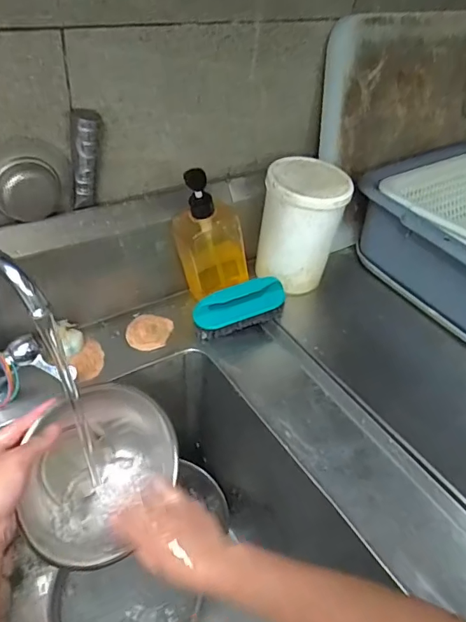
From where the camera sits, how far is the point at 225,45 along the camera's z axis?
55.1 cm

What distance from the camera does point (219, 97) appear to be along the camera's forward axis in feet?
1.937

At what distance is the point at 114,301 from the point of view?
63.9 centimetres

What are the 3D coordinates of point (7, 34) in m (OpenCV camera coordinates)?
(-0.204, -0.251, 0.419)

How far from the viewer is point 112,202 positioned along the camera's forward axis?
57.9 centimetres

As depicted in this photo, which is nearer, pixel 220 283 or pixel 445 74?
pixel 220 283

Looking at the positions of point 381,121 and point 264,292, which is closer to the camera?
point 264,292

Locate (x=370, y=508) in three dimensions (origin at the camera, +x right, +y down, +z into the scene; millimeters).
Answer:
(144, 206, 484)

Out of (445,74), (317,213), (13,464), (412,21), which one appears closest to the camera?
(13,464)

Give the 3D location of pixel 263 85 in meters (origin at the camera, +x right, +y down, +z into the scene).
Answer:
(0.042, -0.304, 0.622)

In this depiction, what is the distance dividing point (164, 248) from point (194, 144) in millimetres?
143

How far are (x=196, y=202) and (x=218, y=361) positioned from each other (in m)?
0.207

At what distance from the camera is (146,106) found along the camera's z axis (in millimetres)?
536

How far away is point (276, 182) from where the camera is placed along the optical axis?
2.011 ft

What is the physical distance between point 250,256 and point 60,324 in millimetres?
310

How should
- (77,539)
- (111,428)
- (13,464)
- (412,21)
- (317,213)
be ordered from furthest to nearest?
(412,21) > (317,213) > (111,428) > (77,539) > (13,464)

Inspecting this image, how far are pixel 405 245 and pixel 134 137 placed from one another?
40.5cm

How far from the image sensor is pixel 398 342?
74.5 cm

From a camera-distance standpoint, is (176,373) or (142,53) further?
(176,373)

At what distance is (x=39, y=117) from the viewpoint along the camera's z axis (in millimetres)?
474

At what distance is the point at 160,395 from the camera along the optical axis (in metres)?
0.640

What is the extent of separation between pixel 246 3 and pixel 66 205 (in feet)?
1.026

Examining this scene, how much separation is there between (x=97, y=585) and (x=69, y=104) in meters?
0.628
